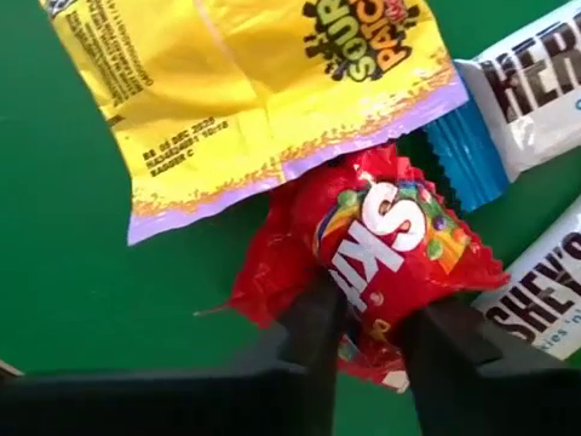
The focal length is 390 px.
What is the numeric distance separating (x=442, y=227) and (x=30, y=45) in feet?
0.35

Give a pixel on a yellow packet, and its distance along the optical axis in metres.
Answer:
(256, 85), 0.084 metres

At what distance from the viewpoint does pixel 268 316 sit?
0.326 ft

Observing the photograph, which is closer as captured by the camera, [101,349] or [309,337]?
[309,337]

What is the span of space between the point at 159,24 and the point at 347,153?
0.05 metres

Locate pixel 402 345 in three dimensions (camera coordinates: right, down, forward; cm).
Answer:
(2.6, 3.0, 8.9)

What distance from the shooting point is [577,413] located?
0.04 m

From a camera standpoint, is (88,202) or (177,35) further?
(88,202)

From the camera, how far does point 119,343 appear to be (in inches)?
5.32

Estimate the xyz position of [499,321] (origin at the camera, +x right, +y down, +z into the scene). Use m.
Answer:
(0.054, 0.027, 0.096)

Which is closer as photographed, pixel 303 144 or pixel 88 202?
pixel 303 144

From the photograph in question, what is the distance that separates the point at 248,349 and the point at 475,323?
41 mm

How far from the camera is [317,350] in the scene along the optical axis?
0.06 metres

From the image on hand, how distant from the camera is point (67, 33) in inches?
3.63

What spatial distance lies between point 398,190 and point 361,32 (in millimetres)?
33

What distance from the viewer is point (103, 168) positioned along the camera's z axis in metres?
0.11

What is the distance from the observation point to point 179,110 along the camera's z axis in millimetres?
92

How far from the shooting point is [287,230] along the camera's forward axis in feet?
0.31
